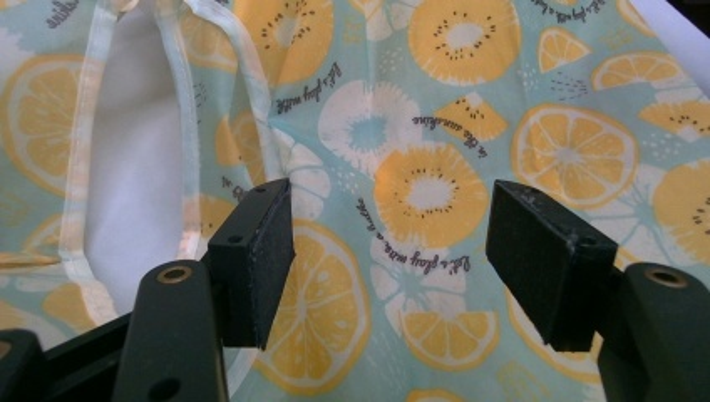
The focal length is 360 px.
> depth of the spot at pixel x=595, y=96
Estimated at 0.169 m.
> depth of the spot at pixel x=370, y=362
Estimated at 0.112 m.
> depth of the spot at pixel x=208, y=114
Estimated at 0.138 m.
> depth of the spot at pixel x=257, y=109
Estimated at 0.139 m.
